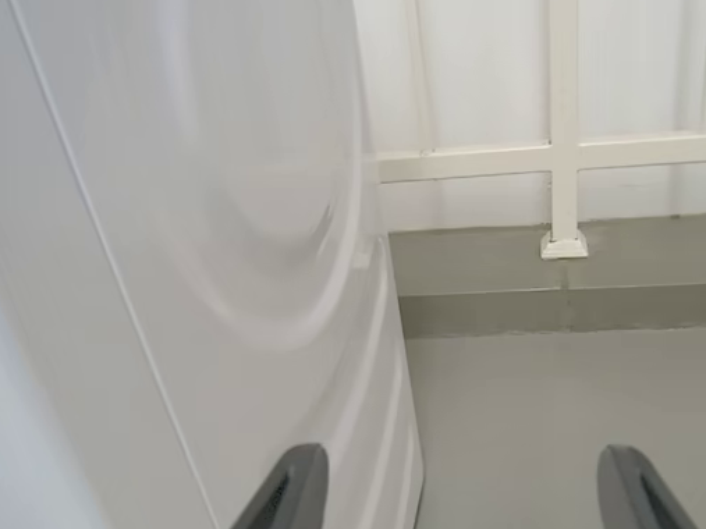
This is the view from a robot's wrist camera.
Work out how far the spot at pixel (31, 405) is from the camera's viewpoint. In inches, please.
Roughly 8.1 in
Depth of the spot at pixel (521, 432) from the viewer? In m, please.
Roughly 0.855 m
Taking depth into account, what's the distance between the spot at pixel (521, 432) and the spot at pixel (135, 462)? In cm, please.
Roughly 69.4 cm
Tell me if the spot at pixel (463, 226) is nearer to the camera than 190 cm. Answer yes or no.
Yes
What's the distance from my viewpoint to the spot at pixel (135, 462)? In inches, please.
Roughly 9.5 in
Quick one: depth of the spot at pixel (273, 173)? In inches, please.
Roughly 15.6 in
